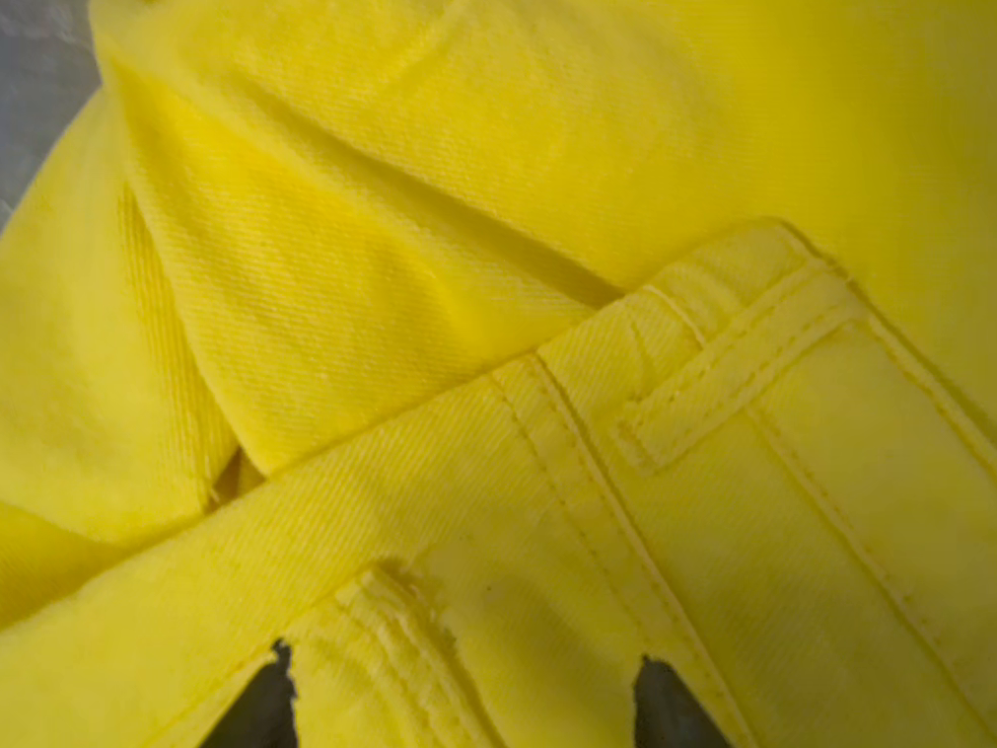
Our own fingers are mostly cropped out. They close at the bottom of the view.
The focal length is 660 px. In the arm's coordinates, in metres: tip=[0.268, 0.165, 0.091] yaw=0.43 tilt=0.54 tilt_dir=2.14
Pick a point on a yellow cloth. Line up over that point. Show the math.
Yellow cloth: pixel (527, 27)
Going straight down, the gripper lands at: (467, 643)
Offset right in the picture ~ 0.011 m
Offset up in the picture ~ 0.114 m
Picture right, in the arm's axes = (cos(yaw), sin(yaw)) = (cos(0.43), sin(0.43)) = (0.909, 0.417)
Picture up, in the arm's axes = (-sin(yaw), cos(yaw)) = (-0.417, 0.909)
Move = offset right * picture right + offset up * picture up = 0.011 * (0.909, 0.417) + 0.114 * (-0.417, 0.909) = (-0.038, 0.108) m
New position = tip + move = (0.268, 0.165) + (-0.038, 0.108) = (0.230, 0.273) m
Length of the move = sqrt((-0.038)**2 + 0.108**2) = 0.114 m
Lined up to begin with (within 0.02 m)? 0.114 >= 0.02, so no
